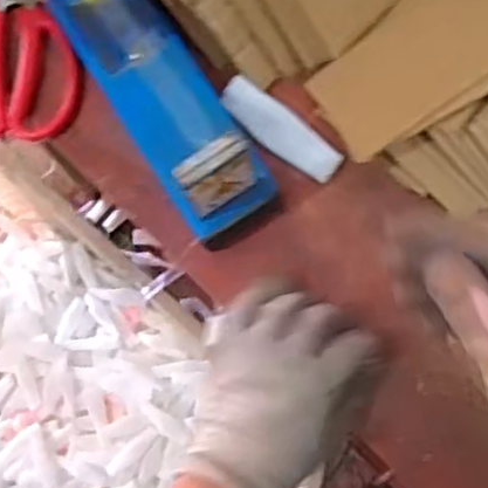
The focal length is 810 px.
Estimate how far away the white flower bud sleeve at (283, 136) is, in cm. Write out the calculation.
Endpoints: (225, 86), (335, 176)
Actual size ≈ 9.3 cm
Size in the image = √((335 - 225)² + (176 - 86)²) = 142 px
Depth = focal length · actual size / size in the image = 810 · 9.3 / 142 = 53.0 cm
